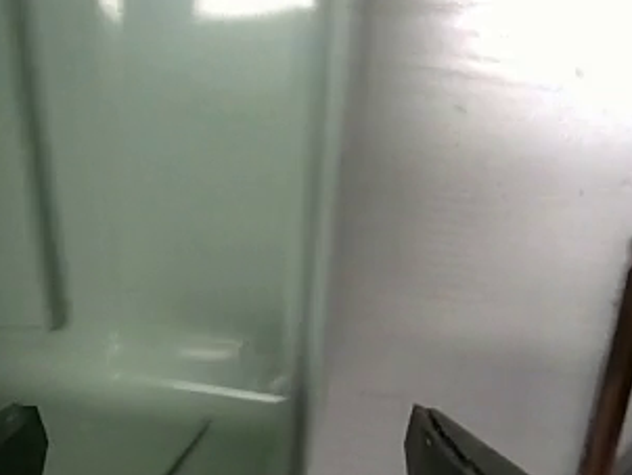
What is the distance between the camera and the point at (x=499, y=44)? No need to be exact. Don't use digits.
Twenty-three centimetres
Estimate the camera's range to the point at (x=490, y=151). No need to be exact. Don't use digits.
Twenty-three centimetres
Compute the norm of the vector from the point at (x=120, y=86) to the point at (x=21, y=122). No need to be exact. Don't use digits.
Three centimetres
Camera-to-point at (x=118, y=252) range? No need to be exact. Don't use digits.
Twenty-six centimetres
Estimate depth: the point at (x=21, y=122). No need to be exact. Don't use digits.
Twenty-five centimetres
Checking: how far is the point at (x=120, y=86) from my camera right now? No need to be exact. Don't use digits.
Twenty-five centimetres
